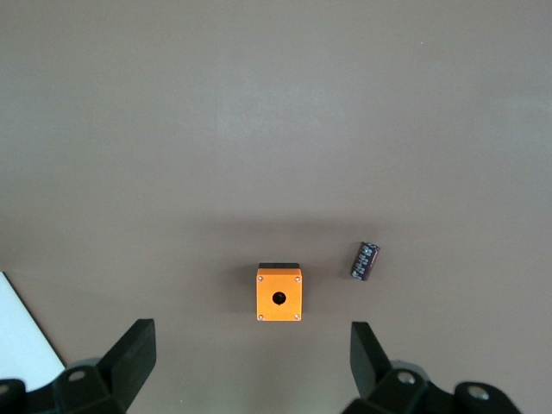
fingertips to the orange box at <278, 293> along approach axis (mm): 366
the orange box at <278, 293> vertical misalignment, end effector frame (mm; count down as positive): 122
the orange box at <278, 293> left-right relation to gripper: right
